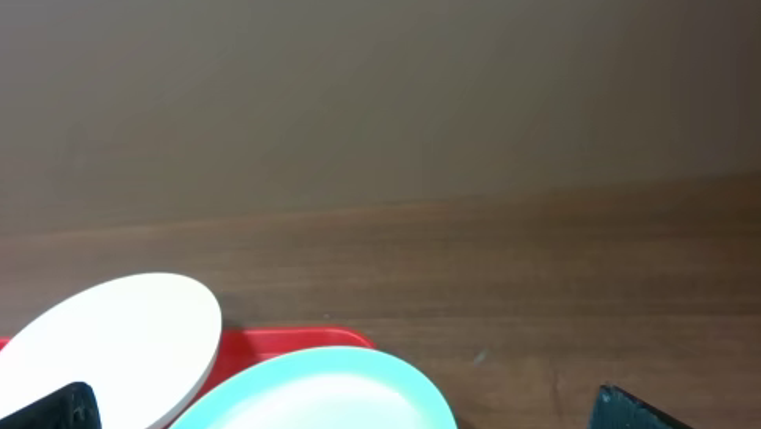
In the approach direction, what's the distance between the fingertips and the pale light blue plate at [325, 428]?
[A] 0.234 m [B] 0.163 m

B

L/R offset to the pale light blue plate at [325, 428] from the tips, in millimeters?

left by 12 mm

